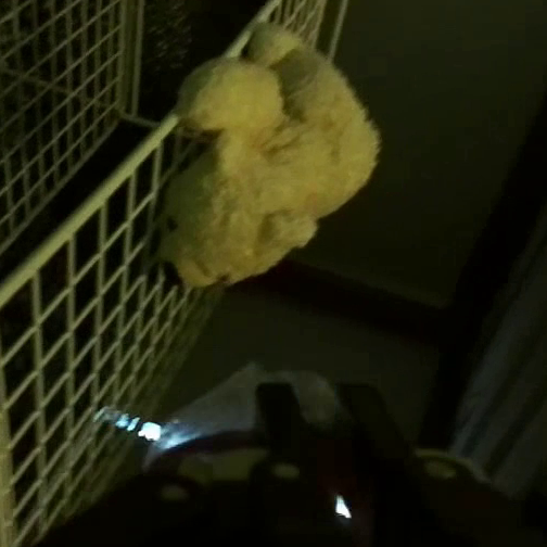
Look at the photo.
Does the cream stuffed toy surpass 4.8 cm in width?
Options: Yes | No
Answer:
Yes
